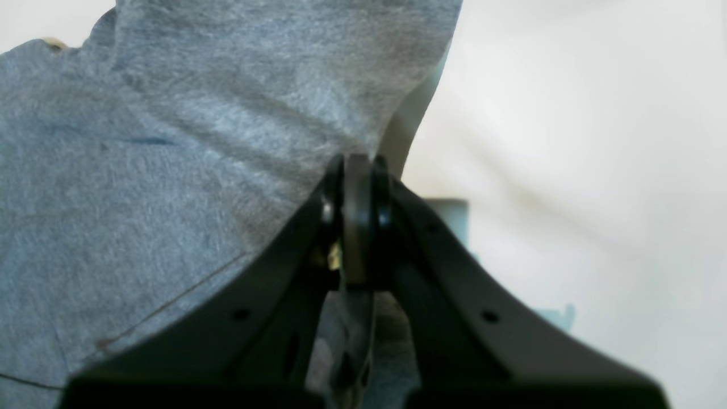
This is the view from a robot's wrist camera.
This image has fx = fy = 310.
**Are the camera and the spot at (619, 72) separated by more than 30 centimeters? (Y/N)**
N

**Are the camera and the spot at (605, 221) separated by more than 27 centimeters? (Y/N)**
N

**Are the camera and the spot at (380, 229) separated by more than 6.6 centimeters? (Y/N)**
Y

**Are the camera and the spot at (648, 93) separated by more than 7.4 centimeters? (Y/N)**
Y

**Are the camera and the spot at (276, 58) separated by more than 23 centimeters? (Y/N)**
N

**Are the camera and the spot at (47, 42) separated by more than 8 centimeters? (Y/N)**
Y

